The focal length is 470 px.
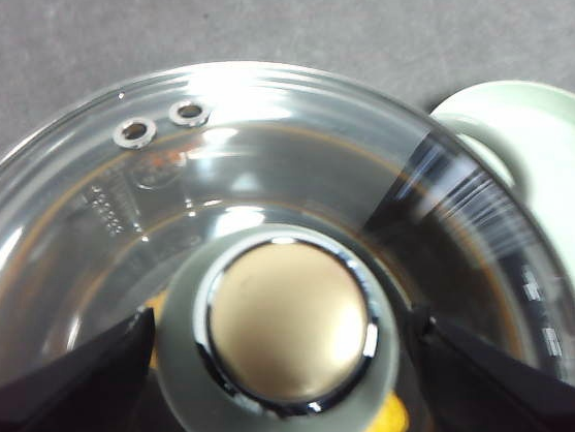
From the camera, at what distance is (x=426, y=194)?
0.21m

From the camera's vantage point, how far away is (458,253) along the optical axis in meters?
0.21

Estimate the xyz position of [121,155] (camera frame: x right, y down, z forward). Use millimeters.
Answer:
(-71, -26, 202)

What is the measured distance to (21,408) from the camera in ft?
0.26

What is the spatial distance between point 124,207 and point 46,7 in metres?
0.29

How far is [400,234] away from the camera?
0.743 ft

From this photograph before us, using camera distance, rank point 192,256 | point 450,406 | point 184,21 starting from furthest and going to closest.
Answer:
point 184,21, point 192,256, point 450,406

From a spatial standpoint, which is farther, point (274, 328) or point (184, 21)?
point (184, 21)

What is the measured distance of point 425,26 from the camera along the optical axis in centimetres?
44.6

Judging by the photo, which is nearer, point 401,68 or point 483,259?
point 483,259

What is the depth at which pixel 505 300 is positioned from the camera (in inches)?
7.68

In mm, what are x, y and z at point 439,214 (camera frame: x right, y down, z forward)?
(68, -1, 213)

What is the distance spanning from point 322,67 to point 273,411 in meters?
0.34

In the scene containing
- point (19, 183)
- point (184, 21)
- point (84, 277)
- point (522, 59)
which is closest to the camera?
point (19, 183)

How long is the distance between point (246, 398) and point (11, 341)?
0.12 meters

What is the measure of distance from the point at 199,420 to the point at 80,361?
38mm

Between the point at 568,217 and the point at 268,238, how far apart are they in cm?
33.6

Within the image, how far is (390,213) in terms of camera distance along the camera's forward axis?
226 mm

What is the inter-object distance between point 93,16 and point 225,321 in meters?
0.38

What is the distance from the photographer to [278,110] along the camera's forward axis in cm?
21.9

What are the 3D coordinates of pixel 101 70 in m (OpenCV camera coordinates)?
(-0.149, -0.117, 0.379)

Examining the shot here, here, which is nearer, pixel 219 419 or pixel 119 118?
pixel 219 419

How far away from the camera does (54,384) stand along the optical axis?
8.7cm
